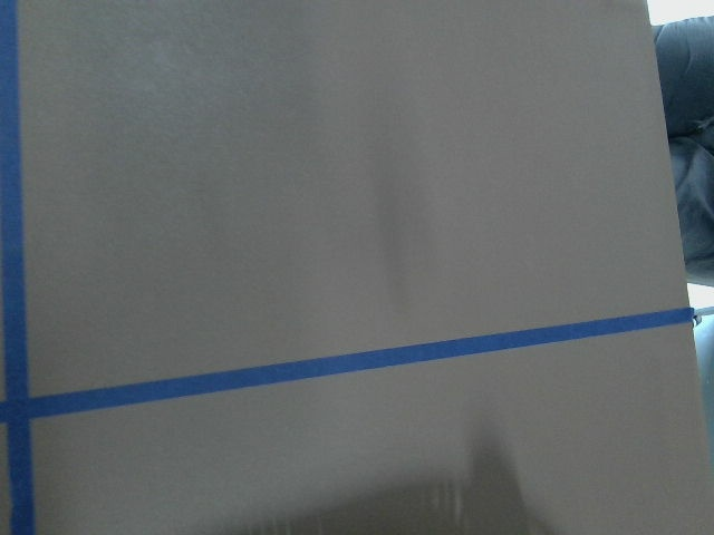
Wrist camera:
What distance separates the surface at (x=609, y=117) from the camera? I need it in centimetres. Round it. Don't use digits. Thirty-five centimetres.
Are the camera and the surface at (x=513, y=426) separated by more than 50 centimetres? No.
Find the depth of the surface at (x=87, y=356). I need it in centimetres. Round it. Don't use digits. Twenty-five centimetres.
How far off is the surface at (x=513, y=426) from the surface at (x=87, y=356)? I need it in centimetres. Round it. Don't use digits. Twenty-four centimetres.
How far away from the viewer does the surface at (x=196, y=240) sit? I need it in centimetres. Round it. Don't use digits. Twenty-seven centimetres.
